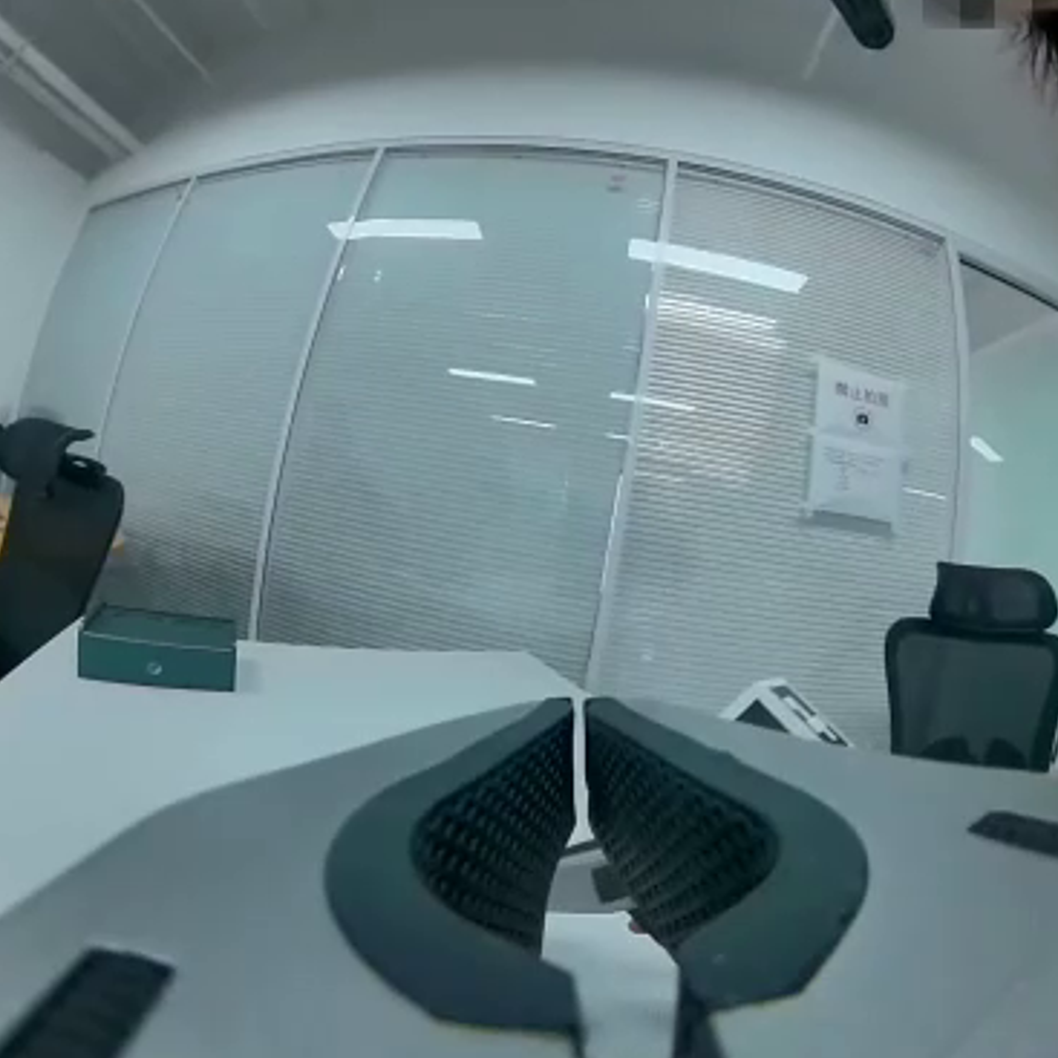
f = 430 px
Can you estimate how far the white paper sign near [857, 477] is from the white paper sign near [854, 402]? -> 22.9 cm.
